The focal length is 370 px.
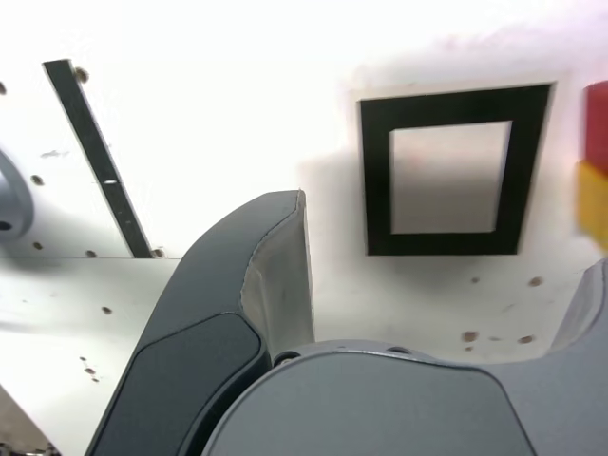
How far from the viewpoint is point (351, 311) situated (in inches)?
11.43

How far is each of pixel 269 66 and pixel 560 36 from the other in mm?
143

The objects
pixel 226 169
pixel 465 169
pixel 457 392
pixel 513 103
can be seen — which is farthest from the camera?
pixel 226 169

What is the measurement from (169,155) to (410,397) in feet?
0.75

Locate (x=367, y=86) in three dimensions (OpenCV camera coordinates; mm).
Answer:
(36, -77, 200)

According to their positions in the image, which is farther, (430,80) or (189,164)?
(189,164)

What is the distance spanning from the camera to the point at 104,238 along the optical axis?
0.30m

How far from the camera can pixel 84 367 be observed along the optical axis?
410 mm

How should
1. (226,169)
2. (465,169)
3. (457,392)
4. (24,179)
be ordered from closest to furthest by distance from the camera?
1. (457,392)
2. (465,169)
3. (226,169)
4. (24,179)

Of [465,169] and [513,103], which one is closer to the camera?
[513,103]

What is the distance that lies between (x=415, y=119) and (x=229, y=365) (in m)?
0.18

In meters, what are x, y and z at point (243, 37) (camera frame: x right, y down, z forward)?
(-0.031, -0.103, 0.198)

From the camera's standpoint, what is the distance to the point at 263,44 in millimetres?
198

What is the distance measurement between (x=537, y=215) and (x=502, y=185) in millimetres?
30

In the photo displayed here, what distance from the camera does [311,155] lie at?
8.94 inches

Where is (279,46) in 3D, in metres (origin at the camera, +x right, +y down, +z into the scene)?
(-0.011, -0.098, 0.197)

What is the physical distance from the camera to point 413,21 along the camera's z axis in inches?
7.09

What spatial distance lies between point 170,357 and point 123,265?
271 mm

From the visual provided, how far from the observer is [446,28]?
0.18m

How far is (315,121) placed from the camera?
0.21 metres

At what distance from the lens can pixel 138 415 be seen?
0.06 m

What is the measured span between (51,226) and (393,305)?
0.923 feet

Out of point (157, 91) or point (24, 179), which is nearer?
point (157, 91)
